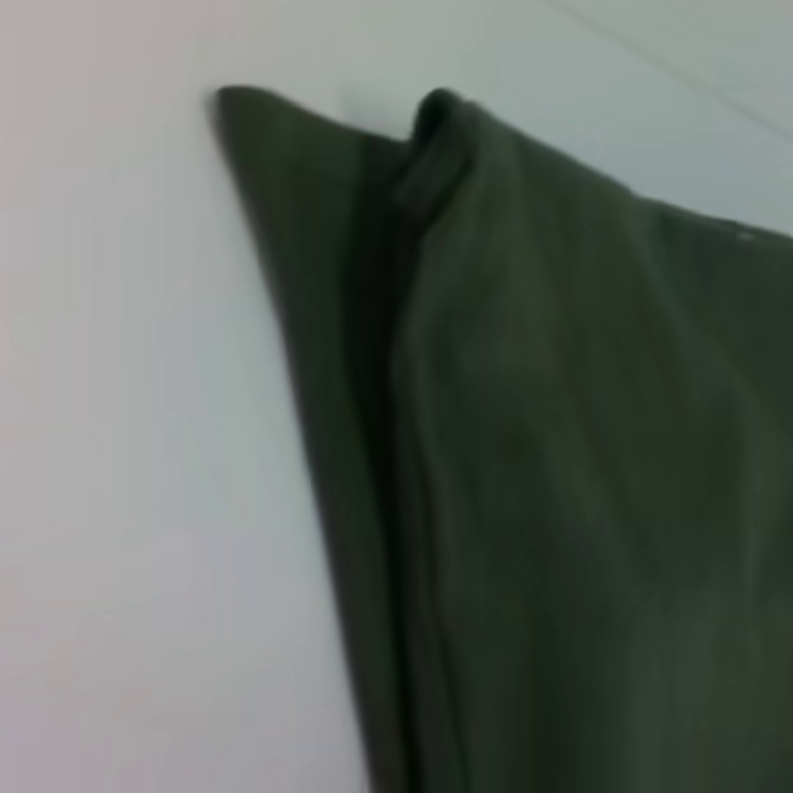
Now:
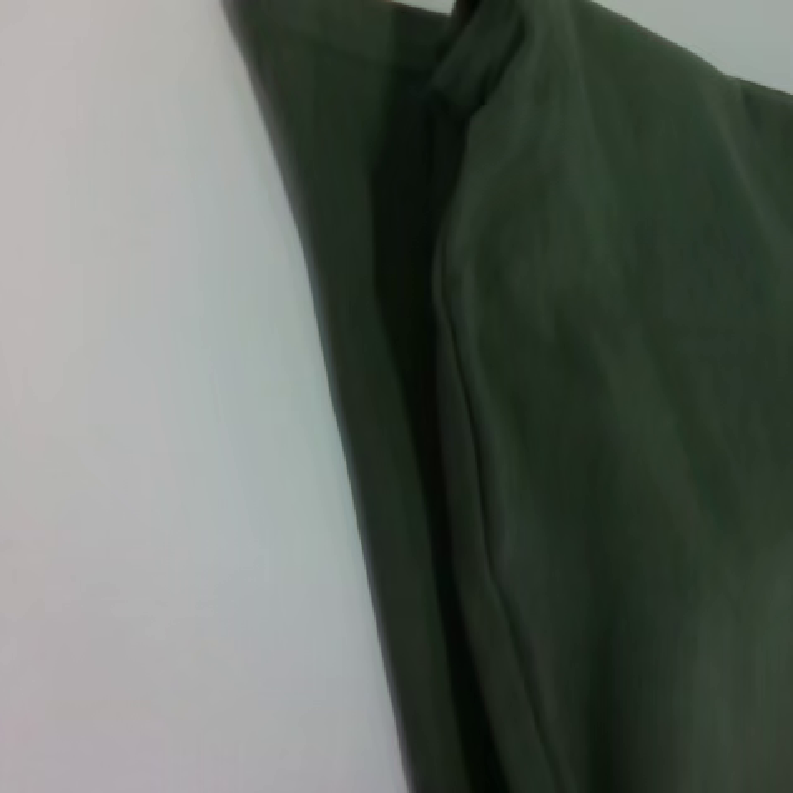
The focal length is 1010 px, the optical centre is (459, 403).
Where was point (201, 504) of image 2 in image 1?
[188, 552]
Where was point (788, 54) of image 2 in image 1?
[699, 183]
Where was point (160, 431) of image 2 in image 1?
[154, 487]
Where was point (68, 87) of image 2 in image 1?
[84, 193]
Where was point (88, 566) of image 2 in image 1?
[91, 601]
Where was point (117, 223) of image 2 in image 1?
[122, 309]
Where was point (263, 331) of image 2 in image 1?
[243, 405]
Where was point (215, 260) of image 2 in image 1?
[204, 343]
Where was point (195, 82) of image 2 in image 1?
[190, 192]
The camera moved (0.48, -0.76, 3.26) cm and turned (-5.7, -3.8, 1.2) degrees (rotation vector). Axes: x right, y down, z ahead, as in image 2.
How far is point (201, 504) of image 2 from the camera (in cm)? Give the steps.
Same point in image 1: (188, 552)
Lens distortion: small
Without the rotation = (188, 552) rotated by (5.7, 3.8, -1.2) degrees = (263, 454)
Shift in x = 263 − 201 = 62 px
Pixels from centre = 263 − 459 = -196 px
Depth = (focal length × move right − pixels from centre × move ahead) ÷ shift = (1010 × 0.48 − (-196) × 3.26) ÷ 62 = (484.8 − (-638.96)) ÷ 62 = 1123.76 ÷ 62 = 18.1 cm
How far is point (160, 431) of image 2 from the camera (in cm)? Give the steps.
Same point in image 1: (154, 487)
Lens distortion: small
Without the rotation = (154, 487) rotated by (5.7, 3.8, -1.2) degrees = (227, 391)
Shift in x = 227 − 160 = 67 px
Pixels from centre = 227 − 459 = -232 px
Depth = (focal length × move right − pixels from centre × move ahead) ÷ shift = (1010 × 0.48 − (-232) × 3.26) ÷ 67 = (484.8 − (-756.32)) ÷ 67 = 1241.12 ÷ 67 = 18.5 cm
